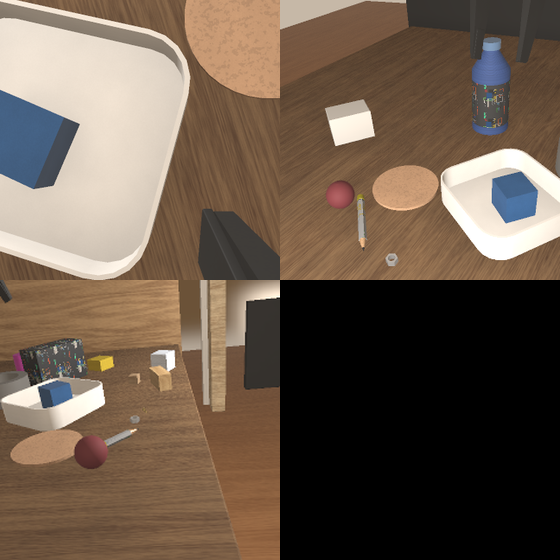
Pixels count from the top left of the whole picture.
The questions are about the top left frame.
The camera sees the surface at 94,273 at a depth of 25.4 centimeters.
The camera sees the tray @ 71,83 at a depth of 29.3 centimeters.
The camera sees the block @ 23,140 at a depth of 25.1 centimeters.
